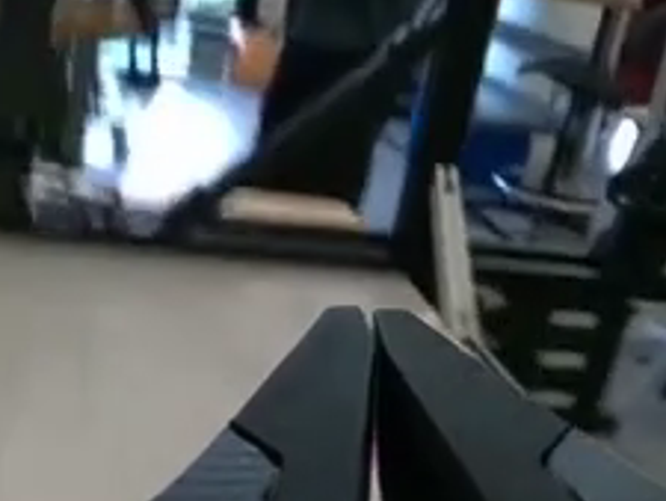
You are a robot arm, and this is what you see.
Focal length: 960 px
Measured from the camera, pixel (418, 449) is 3.3 in away.
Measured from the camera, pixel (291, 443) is 2.9 in away.
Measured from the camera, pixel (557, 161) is 156.0 in away.
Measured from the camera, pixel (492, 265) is 36.4 in away.
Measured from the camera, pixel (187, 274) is 31.3 in away.
